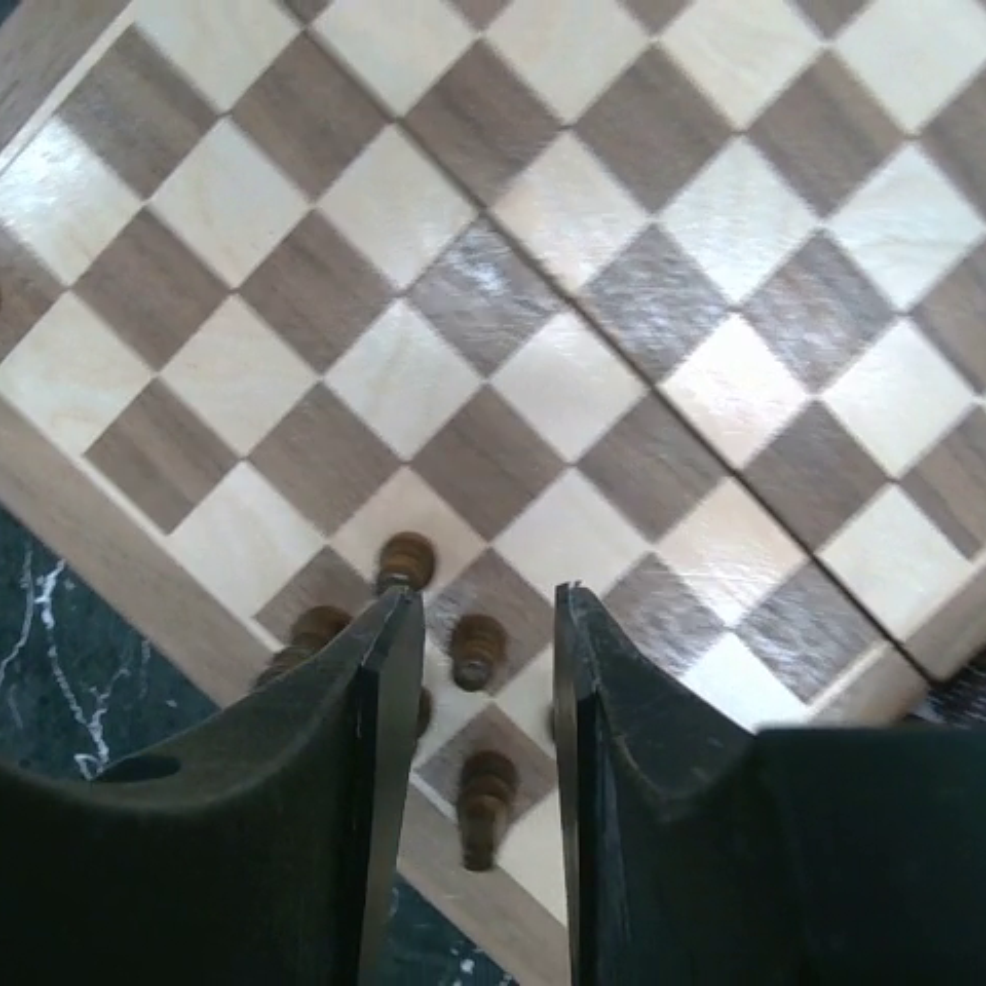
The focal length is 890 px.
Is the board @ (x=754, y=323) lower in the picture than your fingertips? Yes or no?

No

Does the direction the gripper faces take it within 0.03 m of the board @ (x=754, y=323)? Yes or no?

No

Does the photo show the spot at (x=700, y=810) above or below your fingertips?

Below

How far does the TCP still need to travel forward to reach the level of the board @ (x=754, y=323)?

0.096 m

